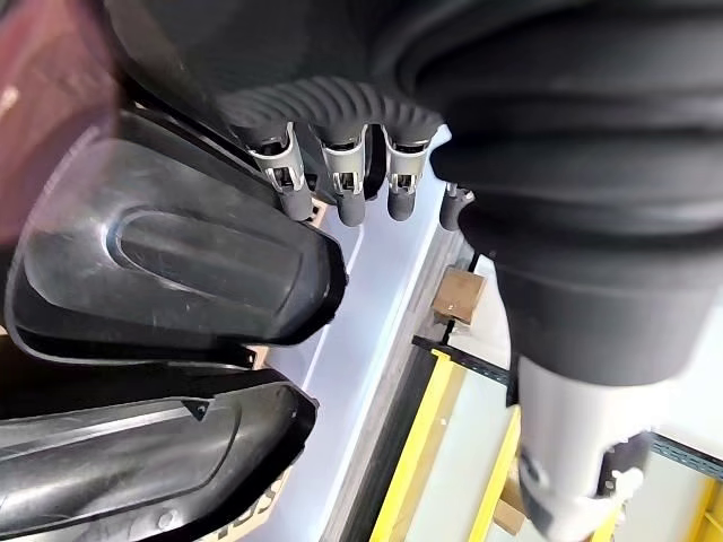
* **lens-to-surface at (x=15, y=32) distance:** 7.4 inches.
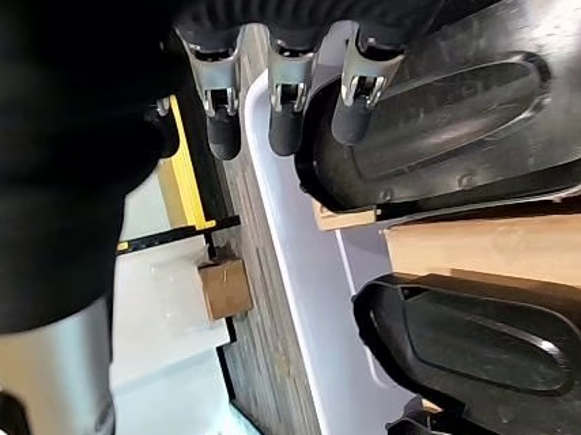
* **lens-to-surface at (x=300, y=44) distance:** 5.0 inches.
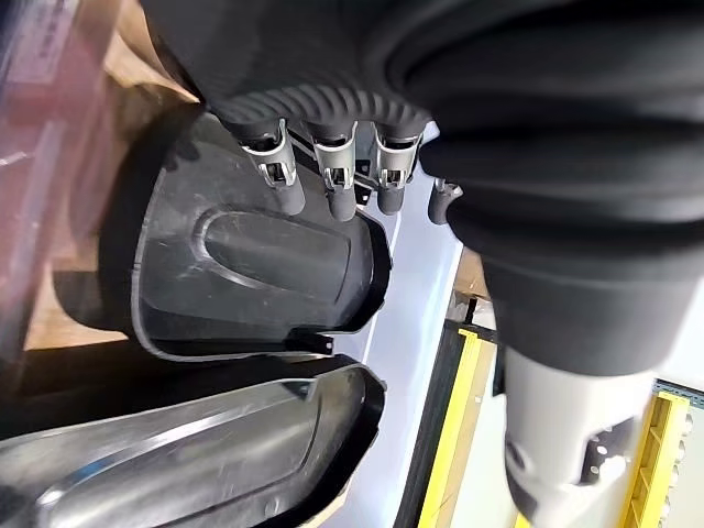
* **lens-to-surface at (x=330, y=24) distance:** 2.4 inches.
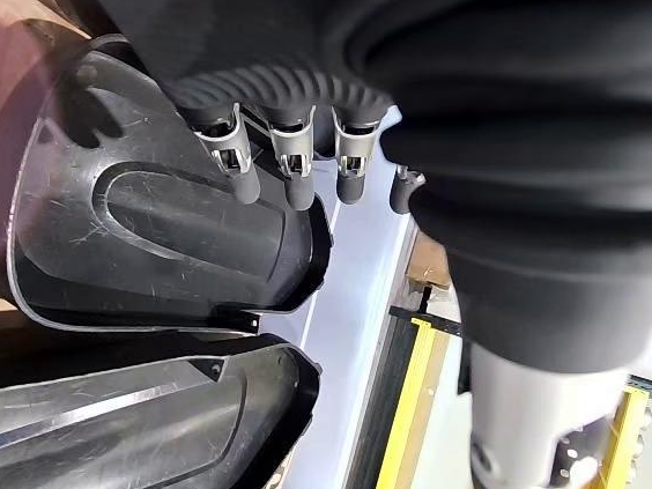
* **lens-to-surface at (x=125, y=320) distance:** 10.3 inches.
